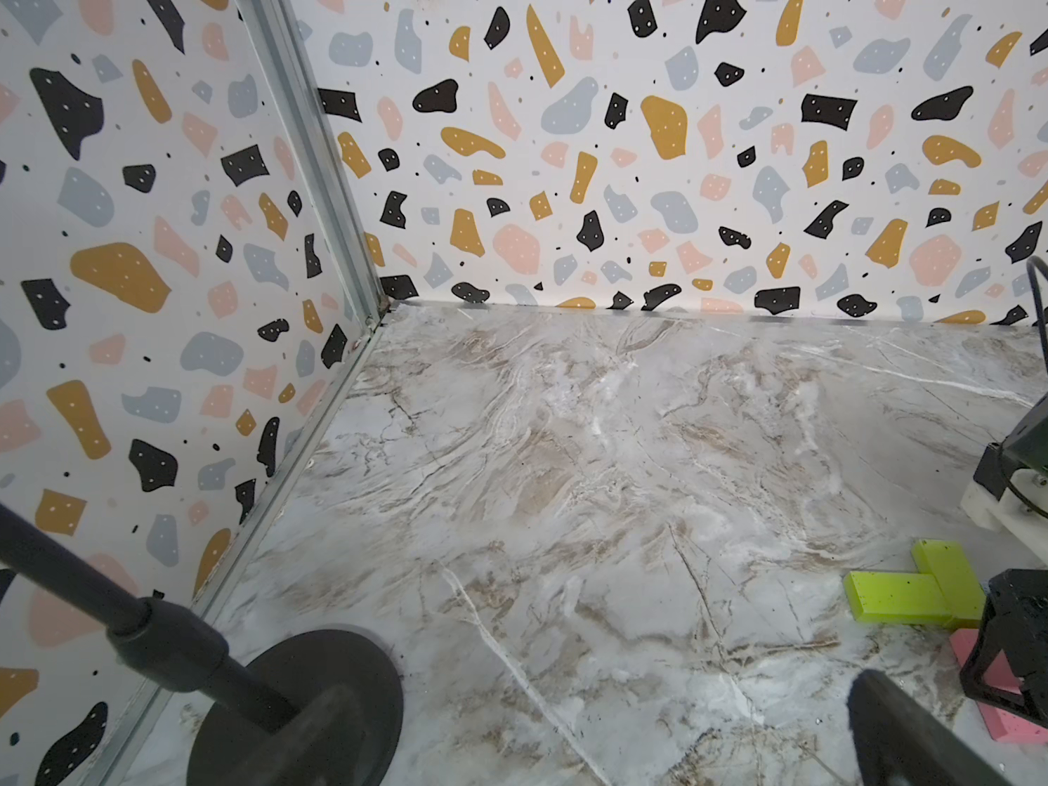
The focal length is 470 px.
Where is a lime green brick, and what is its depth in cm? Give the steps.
Location: (888, 598)
Opposite edges: (848, 596), (945, 599)
Apparent span = sqrt((945 - 848)^2 + (599 - 596)^2) = 97 px
True span: about 6.4 cm
Depth = focal length * true span / apparent span = 470 * 6.4 / 97 = 31.0 cm
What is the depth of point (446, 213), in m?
0.519
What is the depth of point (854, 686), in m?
0.100
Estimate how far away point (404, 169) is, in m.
0.492
